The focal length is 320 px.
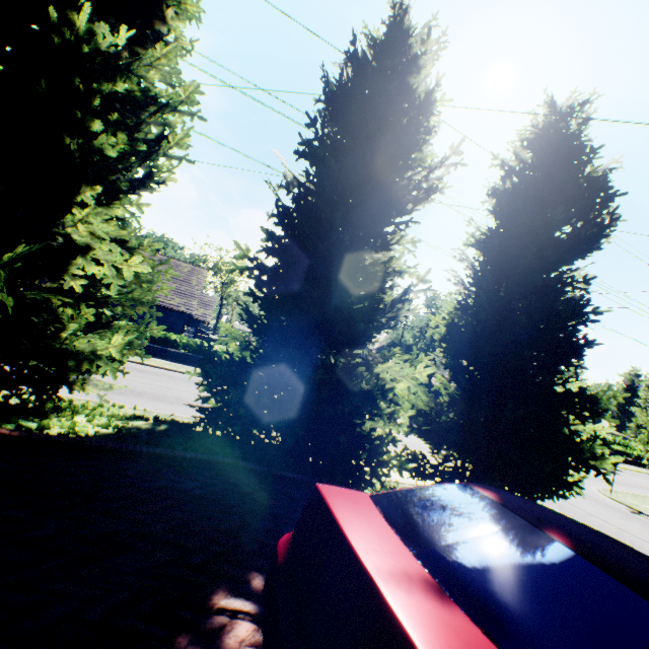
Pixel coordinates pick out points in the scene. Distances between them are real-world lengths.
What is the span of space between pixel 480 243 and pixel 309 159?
5.52m

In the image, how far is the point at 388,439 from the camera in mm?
6156

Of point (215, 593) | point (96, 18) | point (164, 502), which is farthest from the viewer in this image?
point (96, 18)

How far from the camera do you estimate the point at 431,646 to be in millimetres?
1130

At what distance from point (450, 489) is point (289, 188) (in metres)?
6.74

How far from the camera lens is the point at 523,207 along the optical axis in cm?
906

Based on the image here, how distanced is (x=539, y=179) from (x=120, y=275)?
10489 mm

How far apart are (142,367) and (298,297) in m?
14.8

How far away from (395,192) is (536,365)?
624 cm

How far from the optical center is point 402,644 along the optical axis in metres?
1.15

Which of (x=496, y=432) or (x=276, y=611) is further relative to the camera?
(x=496, y=432)

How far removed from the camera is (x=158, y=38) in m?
5.72

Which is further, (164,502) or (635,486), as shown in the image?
(635,486)

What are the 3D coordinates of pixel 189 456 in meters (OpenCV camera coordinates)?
(-1.95, 1.91, 4.68)

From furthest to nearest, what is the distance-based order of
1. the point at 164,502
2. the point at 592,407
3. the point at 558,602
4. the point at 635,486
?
the point at 635,486 > the point at 592,407 > the point at 164,502 > the point at 558,602

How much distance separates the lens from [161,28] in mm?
5562

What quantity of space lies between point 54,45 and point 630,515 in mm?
23521

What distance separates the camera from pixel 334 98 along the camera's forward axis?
280 inches

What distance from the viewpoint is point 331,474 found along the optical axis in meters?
5.70

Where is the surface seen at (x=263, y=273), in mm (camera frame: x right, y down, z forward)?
(-1233, -1029, 6520)

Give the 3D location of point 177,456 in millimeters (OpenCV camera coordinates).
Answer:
(-2069, 1869, 4582)

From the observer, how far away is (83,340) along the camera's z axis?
4.78 m

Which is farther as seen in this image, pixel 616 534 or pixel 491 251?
pixel 616 534
